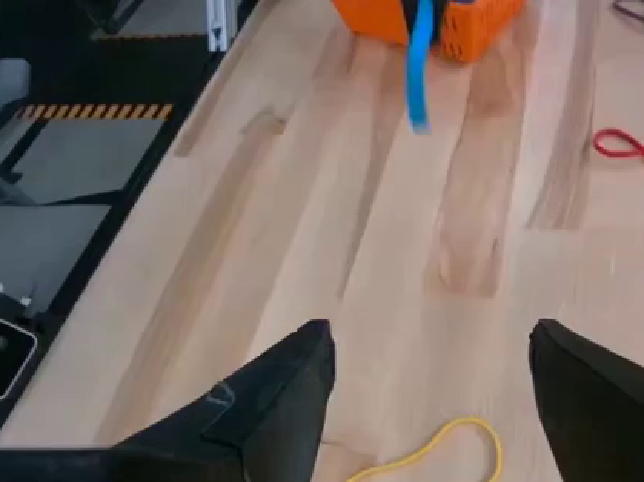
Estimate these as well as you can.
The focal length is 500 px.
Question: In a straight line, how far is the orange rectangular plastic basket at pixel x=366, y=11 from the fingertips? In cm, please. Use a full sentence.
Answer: The orange rectangular plastic basket at pixel x=366, y=11 is located 35.5 centimeters from the end effector's fingertips.

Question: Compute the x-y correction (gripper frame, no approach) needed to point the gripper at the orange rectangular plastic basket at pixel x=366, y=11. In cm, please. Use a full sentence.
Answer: To line the gripper up with the orange rectangular plastic basket at pixel x=366, y=11 in its own frame, it should move 3.2 centimeters left and 10.1 centimeters up.

